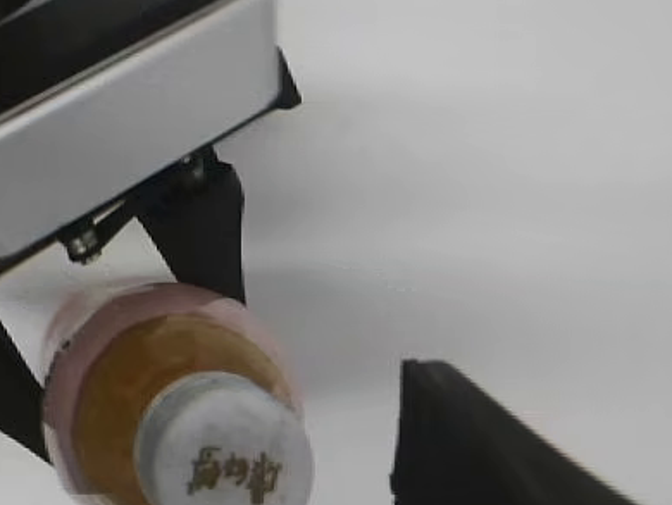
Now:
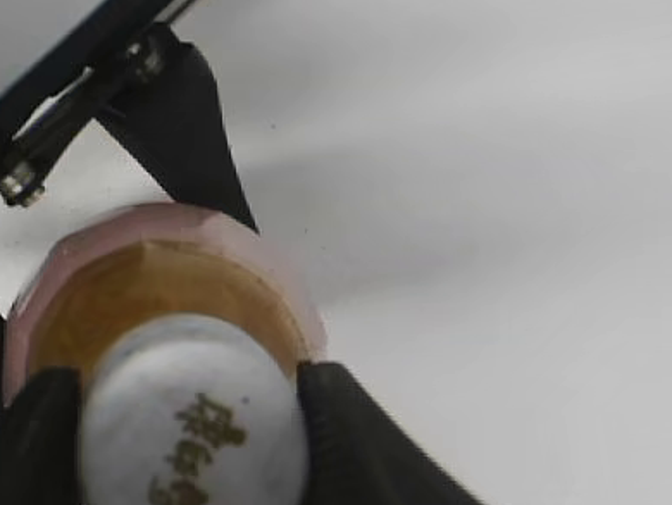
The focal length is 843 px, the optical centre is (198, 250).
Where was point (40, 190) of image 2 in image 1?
[98, 254]
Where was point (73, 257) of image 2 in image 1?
[123, 313]
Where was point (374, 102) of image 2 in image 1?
[345, 239]
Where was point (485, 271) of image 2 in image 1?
hidden
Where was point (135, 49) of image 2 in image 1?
[187, 160]
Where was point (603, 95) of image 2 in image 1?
[532, 272]
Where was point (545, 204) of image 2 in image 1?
[472, 354]
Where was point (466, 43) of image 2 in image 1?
[428, 207]
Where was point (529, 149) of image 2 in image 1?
[466, 305]
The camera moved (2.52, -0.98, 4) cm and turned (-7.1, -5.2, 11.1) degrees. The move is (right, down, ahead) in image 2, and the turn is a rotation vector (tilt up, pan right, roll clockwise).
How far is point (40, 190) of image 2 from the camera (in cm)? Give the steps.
In image 1: (98, 254)
Lens distortion: small
Without the rotation = (98, 254) rotated by (7.1, 5.2, -11.1) degrees = (167, 162)
Shift in x = 167 − 40 = 127 px
Pixels from centre = 167 − 198 = -31 px
Depth = (focal length × move right − pixels from centre × move ahead) / shift = (843 × 2.52 − (-31) × 4) / 127 = (2124.36 − (-124)) / 127 = 2248.36 / 127 = 17.7 cm
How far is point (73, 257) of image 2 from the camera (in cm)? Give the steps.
In image 1: (123, 313)
Lens distortion: small
Without the rotation = (123, 313) rotated by (7.1, 5.2, -11.1) degrees = (203, 215)
Shift in x = 203 − 73 = 130 px
Pixels from centre = 203 − 198 = 5 px
Depth = (focal length × move right − pixels from centre × move ahead) / shift = (843 × 2.52 − 5 × 4) / 130 = (2124.36 − 20) / 130 = 2104.36 / 130 = 16.2 cm
